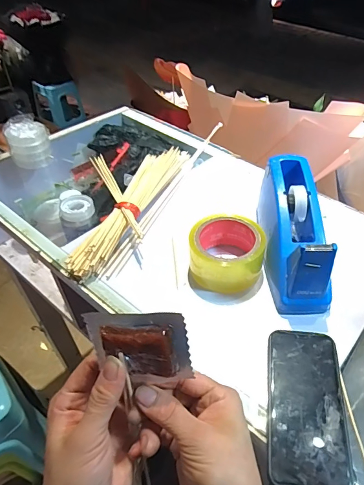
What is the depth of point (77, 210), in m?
0.567
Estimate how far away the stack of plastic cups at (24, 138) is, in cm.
66.1
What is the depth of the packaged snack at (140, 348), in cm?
25.1
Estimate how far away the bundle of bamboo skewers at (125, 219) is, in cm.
59.2
